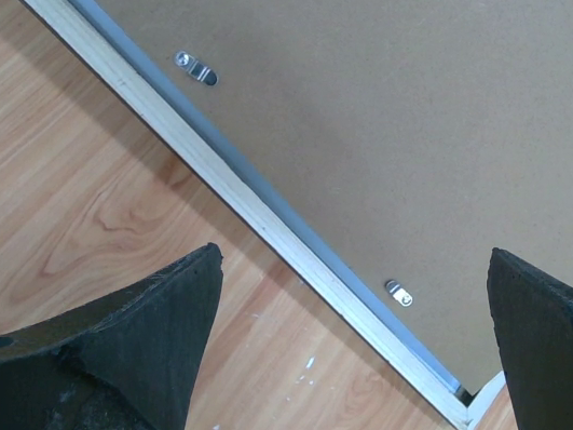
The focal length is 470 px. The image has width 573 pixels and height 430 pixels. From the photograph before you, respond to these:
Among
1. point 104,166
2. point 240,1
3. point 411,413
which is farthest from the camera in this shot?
point 411,413

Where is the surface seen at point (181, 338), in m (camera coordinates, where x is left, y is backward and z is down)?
(0.025, -0.122, 0.031)

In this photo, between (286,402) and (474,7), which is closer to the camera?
(474,7)

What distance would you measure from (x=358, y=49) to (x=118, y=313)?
0.20 m

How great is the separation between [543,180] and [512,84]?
6.7 centimetres

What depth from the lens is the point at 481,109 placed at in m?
0.26

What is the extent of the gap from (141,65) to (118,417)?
0.21 m

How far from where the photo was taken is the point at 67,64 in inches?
11.71

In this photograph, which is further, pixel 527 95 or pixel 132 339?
pixel 527 95

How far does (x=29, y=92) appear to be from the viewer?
29.3 cm

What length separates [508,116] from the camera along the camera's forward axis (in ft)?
0.87

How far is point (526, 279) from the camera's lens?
110 mm

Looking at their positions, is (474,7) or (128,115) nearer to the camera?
(474,7)

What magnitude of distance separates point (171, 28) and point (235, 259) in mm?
143

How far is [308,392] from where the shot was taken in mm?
318

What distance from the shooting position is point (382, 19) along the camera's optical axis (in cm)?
24.8

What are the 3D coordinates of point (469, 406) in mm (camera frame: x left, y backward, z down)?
(-131, -320, 137)

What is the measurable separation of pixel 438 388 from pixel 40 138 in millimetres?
297

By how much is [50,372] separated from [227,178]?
203 mm

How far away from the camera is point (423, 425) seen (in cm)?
33.4

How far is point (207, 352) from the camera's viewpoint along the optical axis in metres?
0.31

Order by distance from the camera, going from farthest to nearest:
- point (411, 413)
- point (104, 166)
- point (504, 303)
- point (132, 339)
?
1. point (411, 413)
2. point (104, 166)
3. point (504, 303)
4. point (132, 339)

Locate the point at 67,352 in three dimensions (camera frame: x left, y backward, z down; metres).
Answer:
(0.033, -0.077, 0.021)
